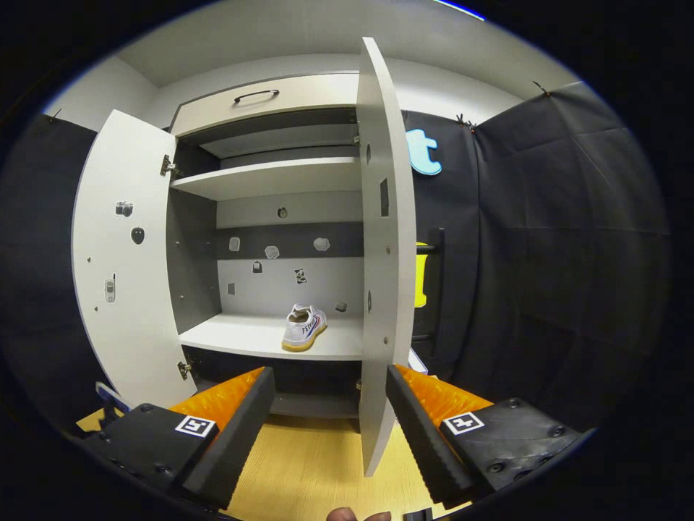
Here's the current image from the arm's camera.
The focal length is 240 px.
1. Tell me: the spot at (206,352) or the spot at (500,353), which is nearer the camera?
The spot at (206,352)
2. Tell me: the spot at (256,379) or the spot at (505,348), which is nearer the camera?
The spot at (256,379)
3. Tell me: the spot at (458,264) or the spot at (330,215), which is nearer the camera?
The spot at (330,215)
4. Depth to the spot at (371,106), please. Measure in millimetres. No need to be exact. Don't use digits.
Two hundred twenty-eight millimetres
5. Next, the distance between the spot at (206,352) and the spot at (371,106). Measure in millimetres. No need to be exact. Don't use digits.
Seven hundred eighty-one millimetres
